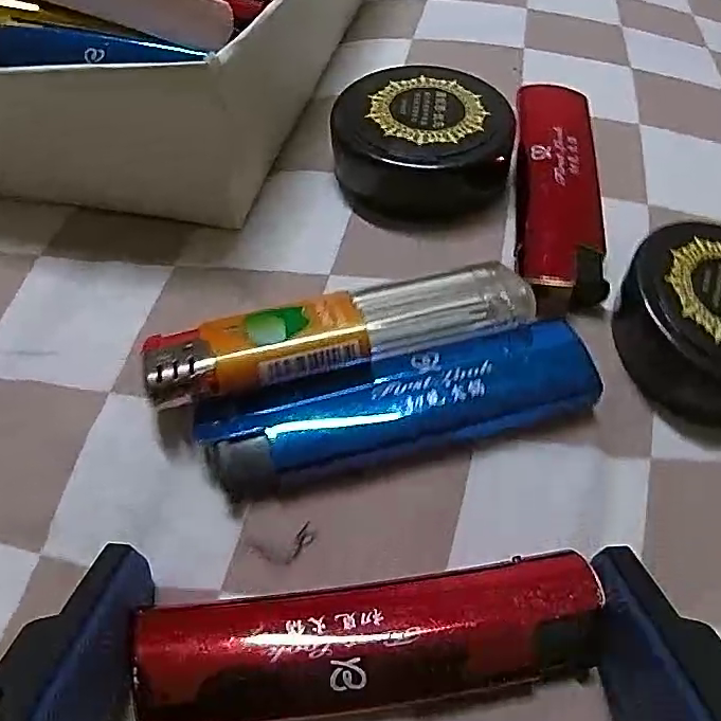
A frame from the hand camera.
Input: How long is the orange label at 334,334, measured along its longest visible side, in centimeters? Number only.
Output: 2.9
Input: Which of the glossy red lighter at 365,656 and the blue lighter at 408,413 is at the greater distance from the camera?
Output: blue lighter
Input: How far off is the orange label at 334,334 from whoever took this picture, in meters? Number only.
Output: 0.125
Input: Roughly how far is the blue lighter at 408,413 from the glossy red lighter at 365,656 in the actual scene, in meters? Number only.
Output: 0.046
